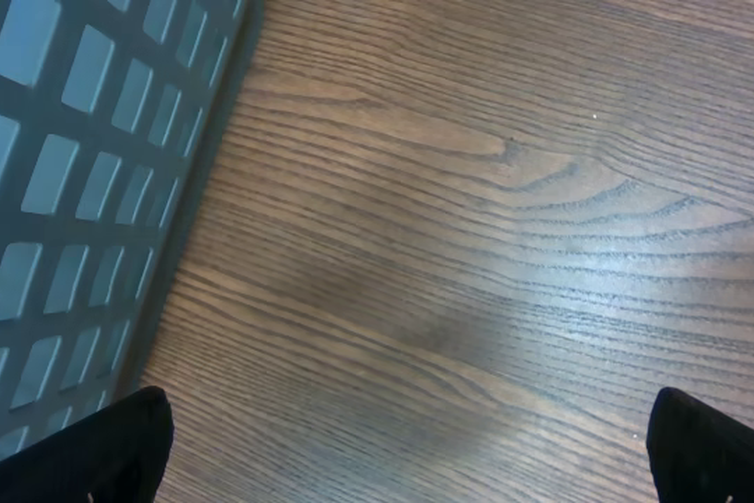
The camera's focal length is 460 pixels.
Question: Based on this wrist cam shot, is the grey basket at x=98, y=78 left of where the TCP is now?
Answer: Yes

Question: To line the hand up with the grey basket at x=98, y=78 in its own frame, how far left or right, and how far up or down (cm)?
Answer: 10.2 cm to the left and 5.8 cm up

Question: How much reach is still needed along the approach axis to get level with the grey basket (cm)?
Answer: 9.0 cm

